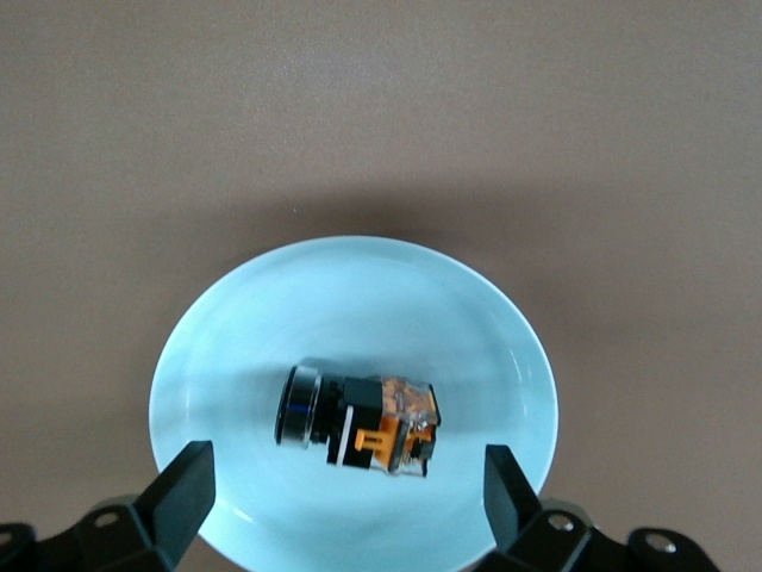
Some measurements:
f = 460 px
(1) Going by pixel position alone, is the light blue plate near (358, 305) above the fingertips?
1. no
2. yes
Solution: 2. yes
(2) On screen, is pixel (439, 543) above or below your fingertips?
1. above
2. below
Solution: 2. below
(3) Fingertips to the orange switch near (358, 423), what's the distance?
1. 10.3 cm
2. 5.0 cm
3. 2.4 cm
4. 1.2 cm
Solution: 3. 2.4 cm
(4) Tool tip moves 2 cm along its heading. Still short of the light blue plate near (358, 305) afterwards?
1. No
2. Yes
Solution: 2. Yes
